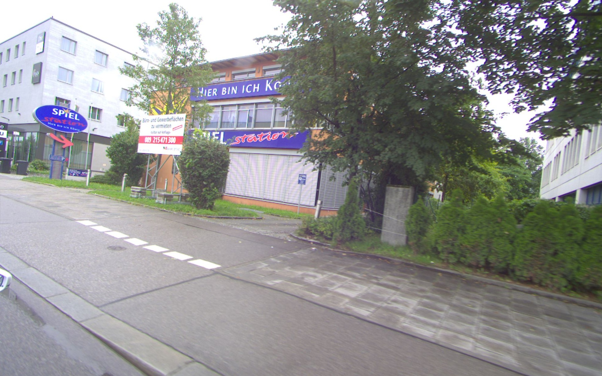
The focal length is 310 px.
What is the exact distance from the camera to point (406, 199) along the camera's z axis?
7.17m

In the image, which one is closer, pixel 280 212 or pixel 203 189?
pixel 203 189

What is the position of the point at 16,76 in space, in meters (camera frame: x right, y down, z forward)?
(-33.70, -13.58, 36.51)

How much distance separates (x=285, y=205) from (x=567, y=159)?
66.5 ft

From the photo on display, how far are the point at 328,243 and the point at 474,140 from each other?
4750 mm

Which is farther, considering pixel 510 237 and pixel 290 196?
pixel 290 196

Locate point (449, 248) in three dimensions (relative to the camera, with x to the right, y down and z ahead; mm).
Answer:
(2749, 929, 5773)

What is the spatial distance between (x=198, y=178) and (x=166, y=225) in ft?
10.3

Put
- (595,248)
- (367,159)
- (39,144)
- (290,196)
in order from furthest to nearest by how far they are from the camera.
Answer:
1. (39,144)
2. (290,196)
3. (367,159)
4. (595,248)

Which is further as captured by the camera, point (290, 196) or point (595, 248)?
point (290, 196)

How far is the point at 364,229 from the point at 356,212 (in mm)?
426

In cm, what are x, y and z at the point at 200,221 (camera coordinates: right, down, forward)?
(-301, 71, 914)

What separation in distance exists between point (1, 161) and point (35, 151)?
1225cm

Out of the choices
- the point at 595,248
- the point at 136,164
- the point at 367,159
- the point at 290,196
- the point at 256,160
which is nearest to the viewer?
the point at 595,248

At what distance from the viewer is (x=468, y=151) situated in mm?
8822

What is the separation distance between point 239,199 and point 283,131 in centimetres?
518

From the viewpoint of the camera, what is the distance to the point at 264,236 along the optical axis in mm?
7949

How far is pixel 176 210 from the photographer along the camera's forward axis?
10.5 metres

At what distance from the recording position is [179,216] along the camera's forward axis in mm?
9831

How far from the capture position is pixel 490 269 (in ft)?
19.1

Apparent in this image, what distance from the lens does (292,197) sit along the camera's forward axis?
1791 centimetres

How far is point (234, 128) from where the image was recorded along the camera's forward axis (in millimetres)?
20758

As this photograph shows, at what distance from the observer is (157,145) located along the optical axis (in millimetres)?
12364
